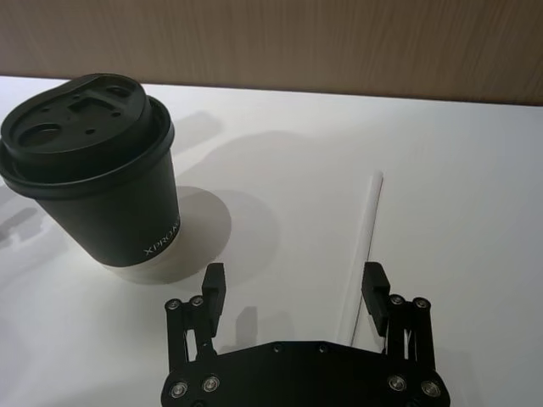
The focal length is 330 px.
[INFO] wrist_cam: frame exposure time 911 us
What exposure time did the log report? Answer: 911 us
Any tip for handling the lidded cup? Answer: keep upright, grip gently
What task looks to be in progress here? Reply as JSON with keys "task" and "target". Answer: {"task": "probably picking up an item from the table", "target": "likely the thin white stick"}
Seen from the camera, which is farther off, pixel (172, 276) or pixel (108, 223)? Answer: Pixel (172, 276)
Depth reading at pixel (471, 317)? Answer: 21.2 cm
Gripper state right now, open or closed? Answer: open
